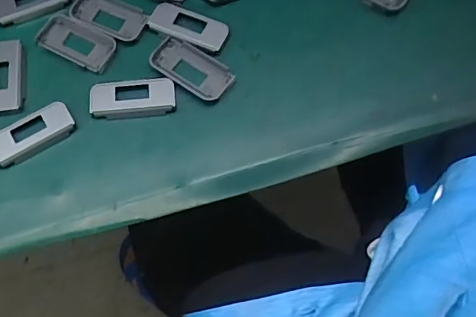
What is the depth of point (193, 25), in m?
0.460
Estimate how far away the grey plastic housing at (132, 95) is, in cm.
44.1
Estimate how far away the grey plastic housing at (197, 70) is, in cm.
43.9
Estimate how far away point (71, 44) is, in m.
0.457
